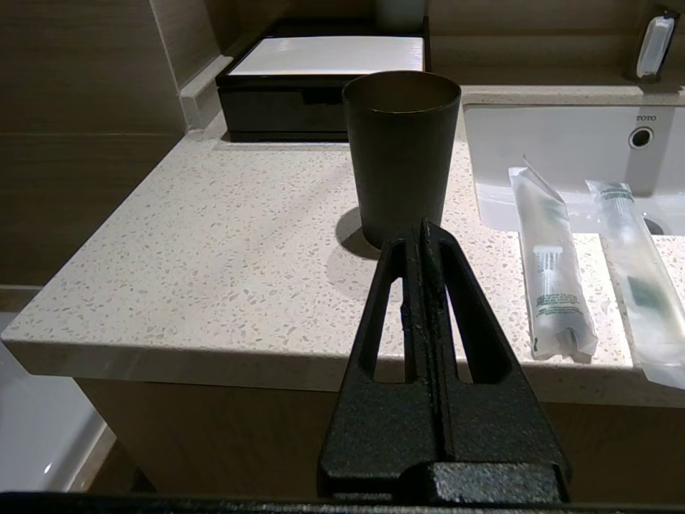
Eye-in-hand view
Operator: Give me the depth of the spot at pixel (618, 492). Measure in mm. Roughly is fine. Just the number.
Robot: 369
Operator: Determine whether the dark grey cup at (401, 153) is positioned at a distance of less than 100 mm from the camera.
Robot: no
Operator: For this image, determine the depth of the spot at pixel (207, 288). Measure in mm. Roughly is fine. Just the number.
Robot: 341
Operator: the spot at pixel (609, 460) further from lens than the spot at pixel (466, 178)
Robot: no
Operator: What distance separates the spot at pixel (618, 492) from the dark grey cup at (401, 153), in mm? Roughly is fine. Just the number.
Robot: 339
Operator: Q: distance between the spot at pixel (290, 190) and the spot at pixel (466, 178), in mm? Roughly is fine. Just the number.
Robot: 165
Operator: quick check: the spot at pixel (591, 154) or the spot at pixel (290, 190) closer to cam?
Robot: spot at pixel (290, 190)
